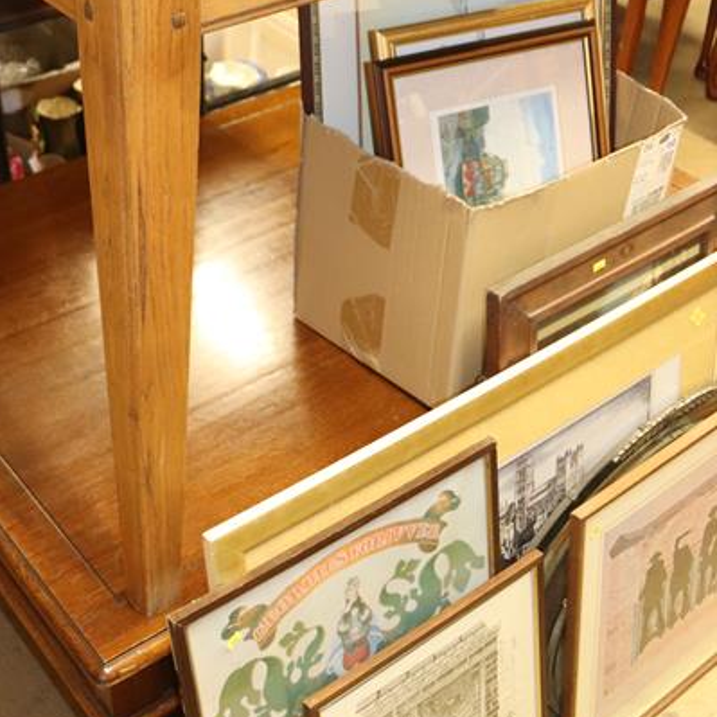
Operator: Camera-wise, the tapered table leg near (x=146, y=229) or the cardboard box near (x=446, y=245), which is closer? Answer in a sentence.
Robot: Of the tapered table leg near (x=146, y=229) and the cardboard box near (x=446, y=245), nearest the camera position is the tapered table leg.
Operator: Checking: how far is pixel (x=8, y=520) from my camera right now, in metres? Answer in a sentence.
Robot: By my estimate, pixel (x=8, y=520) is 2.05m from the camera.
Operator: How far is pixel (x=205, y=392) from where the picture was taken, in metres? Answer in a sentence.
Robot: The z-distance from the camera to pixel (x=205, y=392) is 2.25m.
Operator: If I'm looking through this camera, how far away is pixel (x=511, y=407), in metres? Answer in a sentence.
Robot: The picture puts pixel (x=511, y=407) at a depth of 2.08m.
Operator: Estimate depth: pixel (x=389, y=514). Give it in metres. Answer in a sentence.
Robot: The distance between the lens and pixel (x=389, y=514) is 1.96m.
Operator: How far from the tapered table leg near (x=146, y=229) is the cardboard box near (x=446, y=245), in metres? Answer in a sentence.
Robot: Measured point to point, the cardboard box near (x=446, y=245) and the tapered table leg near (x=146, y=229) are 0.51m apart.
